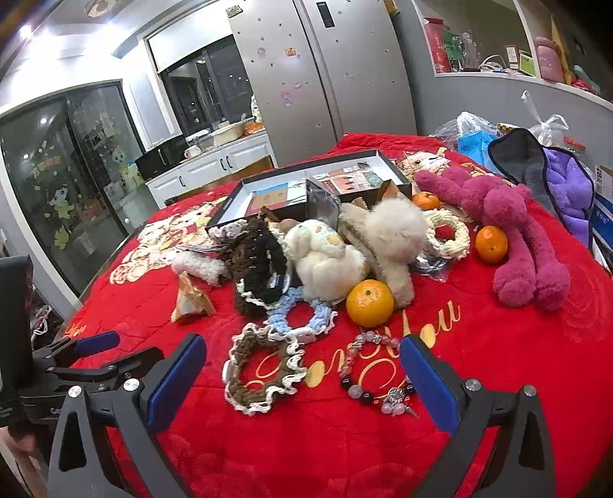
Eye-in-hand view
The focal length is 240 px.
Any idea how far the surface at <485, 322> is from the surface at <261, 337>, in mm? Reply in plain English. Straight line: 185 mm.
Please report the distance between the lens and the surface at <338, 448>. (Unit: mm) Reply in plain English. It's roughly 116 mm from the lens.
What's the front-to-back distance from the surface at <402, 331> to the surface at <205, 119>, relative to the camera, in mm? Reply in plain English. Depth difference is 1738 mm.
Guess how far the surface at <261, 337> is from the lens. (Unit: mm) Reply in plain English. Its depth is about 177 mm.
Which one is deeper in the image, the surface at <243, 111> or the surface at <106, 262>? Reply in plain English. Probably the surface at <243, 111>.
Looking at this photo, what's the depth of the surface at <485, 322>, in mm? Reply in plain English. Its depth is about 144 mm.
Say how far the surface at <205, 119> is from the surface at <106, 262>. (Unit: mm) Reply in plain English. Somewhere around 2020 mm.
